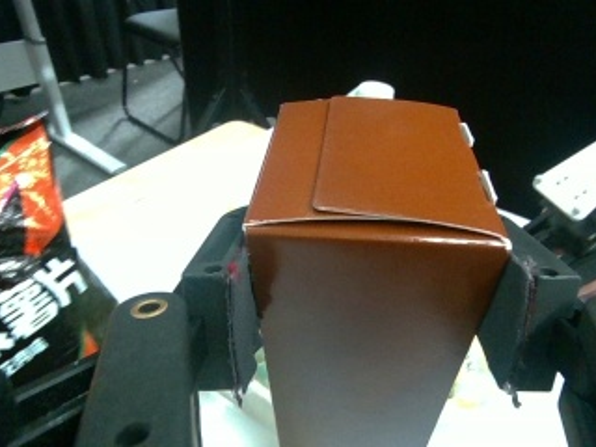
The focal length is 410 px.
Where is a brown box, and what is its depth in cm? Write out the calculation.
Pixel: (377, 241)
Endpoints: (252, 271), (500, 271)
Span in pixels = 500 - 252 = 248 px
Actual span: about 5.1 cm
Distance = focal length * actual span / span in pixels = 410 * 5.1 / 248 = 8.4 cm
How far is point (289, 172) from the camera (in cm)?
9.3
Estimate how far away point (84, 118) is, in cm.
182.2
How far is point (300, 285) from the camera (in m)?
0.087
